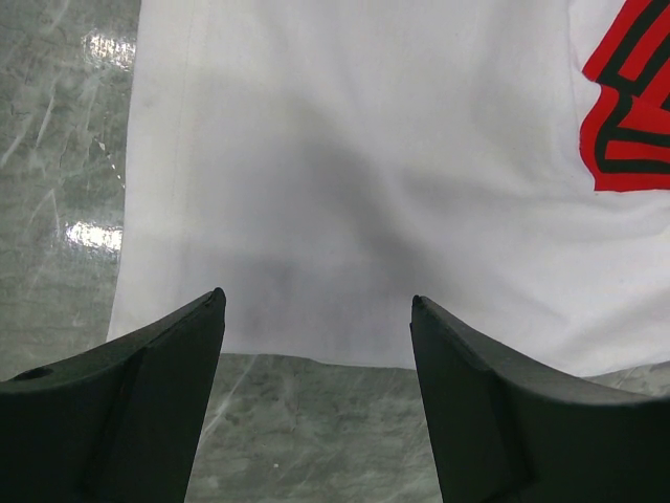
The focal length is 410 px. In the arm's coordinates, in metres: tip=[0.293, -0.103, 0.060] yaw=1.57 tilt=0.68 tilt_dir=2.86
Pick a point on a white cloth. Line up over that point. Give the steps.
White cloth: at (345, 157)
Spot straight below the gripper: (299, 267)
Offset right in the image ≈ 0.022 m
Offset up in the image ≈ 0.052 m
Image right, in the arm's axes = (cos(yaw), sin(yaw)) = (cos(1.57), sin(1.57)) = (0.001, 1.000)
Image up, in the arm's axes = (-sin(yaw), cos(yaw)) = (-1.000, 0.001)
Move = offset right × image right + offset up × image up = 0.022 × (0.001, 1.000) + 0.052 × (-1.000, 0.001) = (-0.052, 0.022) m
Target = tip + move = (0.293, -0.103) + (-0.052, 0.022) = (0.241, -0.081) m
Length of the move = √((-0.052)² + 0.022²) = 0.056 m
Lined up before moving (within 0.02 m)? 0.056 ≥ 0.02, so no
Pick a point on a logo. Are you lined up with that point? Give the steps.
Logo: at (624, 135)
Spot straight below the gripper: (299, 267)
Offset right in the image ≈ 0.164 m
Offset up in the image ≈ 0.065 m
Image right, in the arm's axes = (cos(yaw), sin(yaw)) = (cos(1.57), sin(1.57)) = (0.001, 1.000)
Image up, in the arm's axes = (-sin(yaw), cos(yaw)) = (-1.000, 0.001)
Move = offset right × image right + offset up × image up = 0.164 × (0.001, 1.000) + 0.065 × (-1.000, 0.001) = (-0.065, 0.164) m
Target = tip + move = (0.293, -0.103) + (-0.065, 0.164) = (0.228, 0.061) m
Length of the move = √((-0.065)² + 0.164²) = 0.176 m
Lined up (within 0.02 m)? 0.176 ≥ 0.02, so no
